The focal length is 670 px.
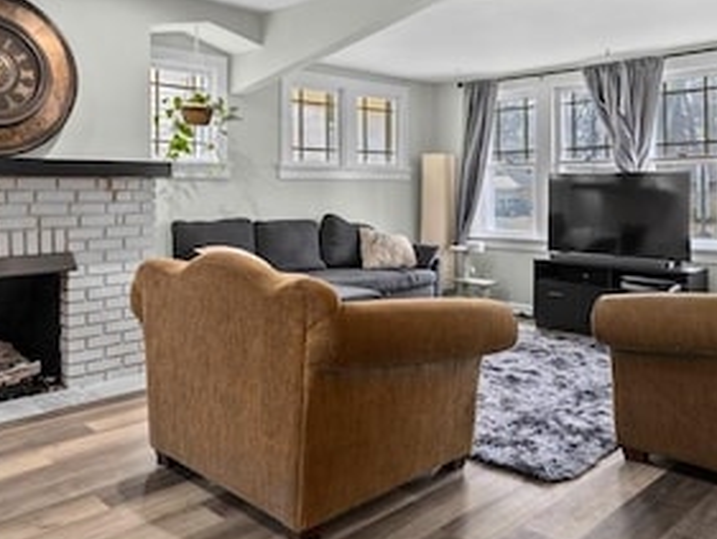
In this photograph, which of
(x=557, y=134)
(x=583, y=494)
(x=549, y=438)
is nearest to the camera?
(x=583, y=494)

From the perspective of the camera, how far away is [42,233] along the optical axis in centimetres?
382

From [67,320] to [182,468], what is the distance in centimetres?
154

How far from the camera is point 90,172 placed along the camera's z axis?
3848 mm

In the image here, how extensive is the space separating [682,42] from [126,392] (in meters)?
4.90

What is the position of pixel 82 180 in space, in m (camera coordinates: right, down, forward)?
(-1.66, -0.55, 3.97)

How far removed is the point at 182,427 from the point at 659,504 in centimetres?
184

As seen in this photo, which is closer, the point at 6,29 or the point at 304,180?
the point at 6,29

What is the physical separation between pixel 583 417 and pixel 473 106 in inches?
165

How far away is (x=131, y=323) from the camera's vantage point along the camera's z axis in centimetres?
427

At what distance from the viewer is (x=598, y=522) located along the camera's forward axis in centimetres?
247

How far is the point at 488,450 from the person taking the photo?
3.07m

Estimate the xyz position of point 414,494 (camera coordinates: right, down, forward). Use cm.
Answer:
(22, 86, 270)

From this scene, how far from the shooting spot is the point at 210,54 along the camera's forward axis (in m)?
5.00

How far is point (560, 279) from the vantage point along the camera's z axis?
224 inches

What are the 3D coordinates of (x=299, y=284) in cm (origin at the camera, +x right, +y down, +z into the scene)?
(-18, 4, 209)

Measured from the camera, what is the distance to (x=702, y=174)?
18.5 ft

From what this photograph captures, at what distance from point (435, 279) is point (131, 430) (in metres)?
3.12

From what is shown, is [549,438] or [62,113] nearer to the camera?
[549,438]

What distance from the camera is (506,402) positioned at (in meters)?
3.75

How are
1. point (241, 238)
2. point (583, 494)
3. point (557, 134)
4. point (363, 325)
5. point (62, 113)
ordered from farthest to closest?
1. point (557, 134)
2. point (241, 238)
3. point (62, 113)
4. point (583, 494)
5. point (363, 325)

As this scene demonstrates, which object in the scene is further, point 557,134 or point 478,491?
point 557,134

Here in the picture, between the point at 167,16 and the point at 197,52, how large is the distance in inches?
26.4
